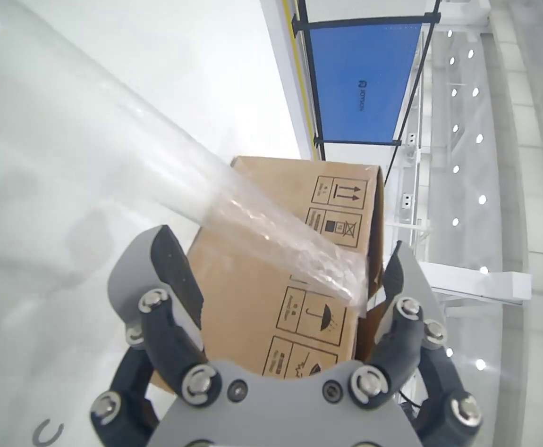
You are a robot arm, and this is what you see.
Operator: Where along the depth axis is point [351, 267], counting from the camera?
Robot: 173 mm
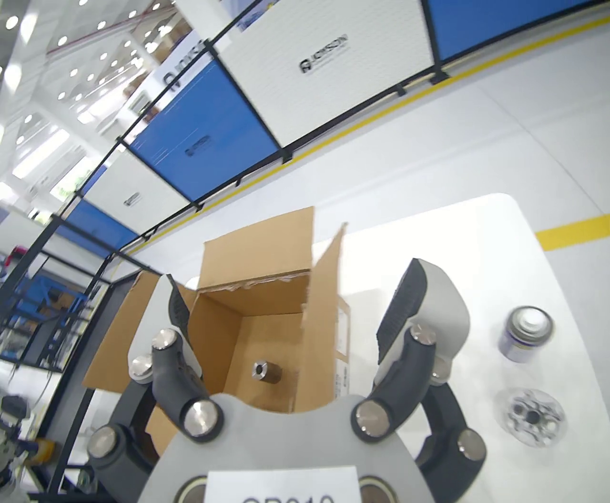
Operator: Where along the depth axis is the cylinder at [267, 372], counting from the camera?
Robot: 424 mm
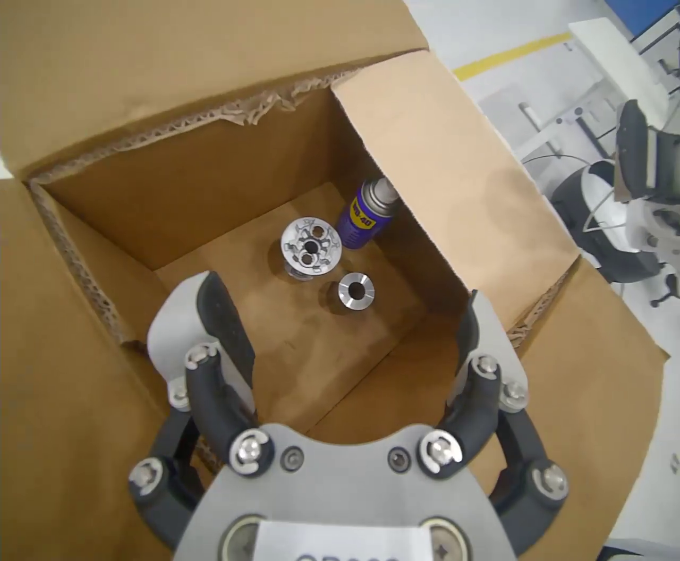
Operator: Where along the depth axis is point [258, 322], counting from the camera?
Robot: 263 mm
